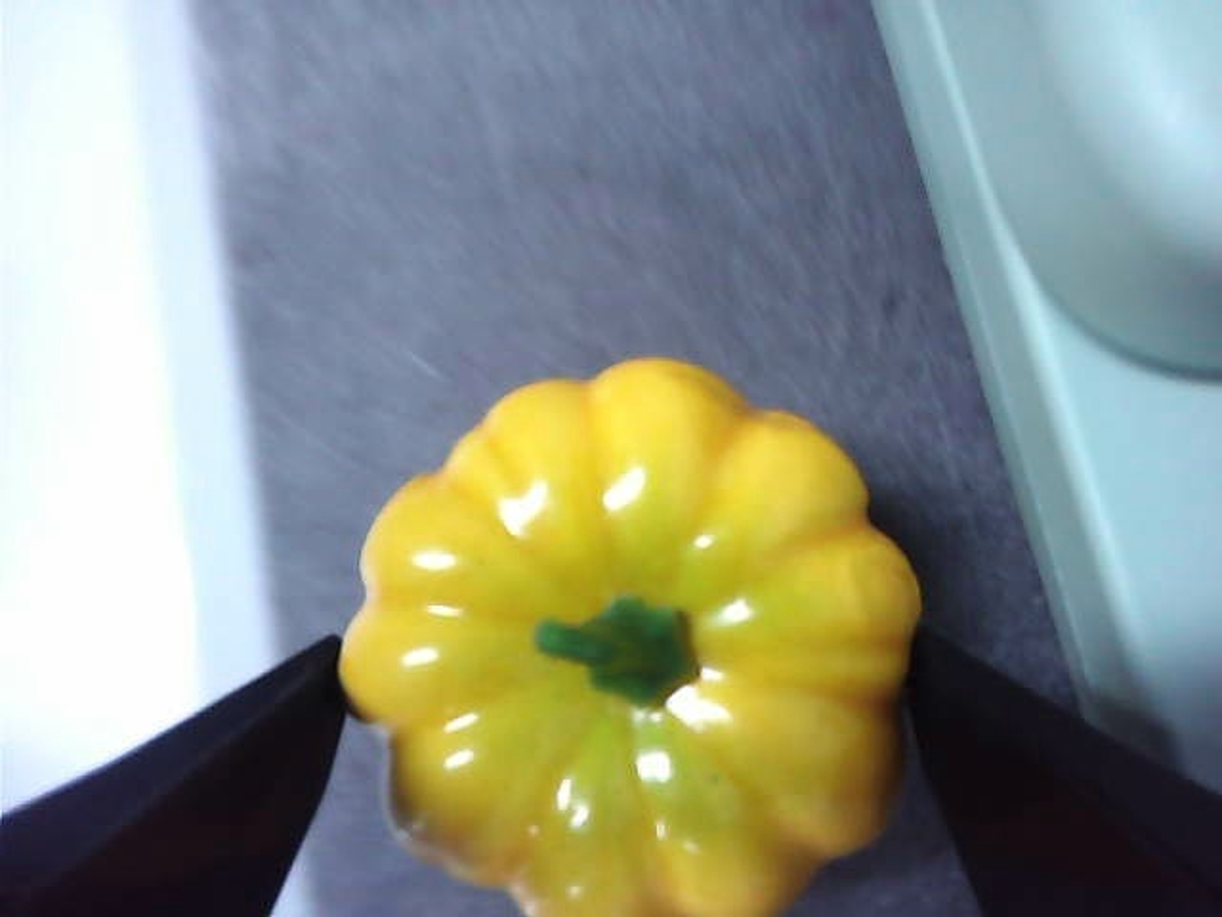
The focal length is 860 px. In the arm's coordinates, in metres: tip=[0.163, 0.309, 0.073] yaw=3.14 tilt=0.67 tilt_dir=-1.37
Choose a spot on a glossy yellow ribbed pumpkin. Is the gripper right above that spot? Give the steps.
Glossy yellow ribbed pumpkin: at (631, 648)
Spot straight below the gripper: (633, 662)
Error right in the image ≈ 0.004 m
Error up in the image ≈ 0.000 m
Image right, in the arm's axes = (cos(yaw), sin(yaw)) = (cos(3.14), sin(3.14)) = (-1.000, 0.002)
Image up, in the arm's axes = (-sin(yaw), cos(yaw)) = (-0.002, -1.000)
Move = error right × image right + error up × image up = 0.004 × (-1.000, 0.002) + 0.000 × (-0.002, -1.000) = (-0.004, 0.000) m
New position = tip + move = (0.163, 0.309) + (-0.004, 0.000) = (0.159, 0.309) m
Length of the move = √((-0.004)² + 0.000²) = 0.004 m
Lined up (within 0.02 m)? 0.004 < 0.02, so yes
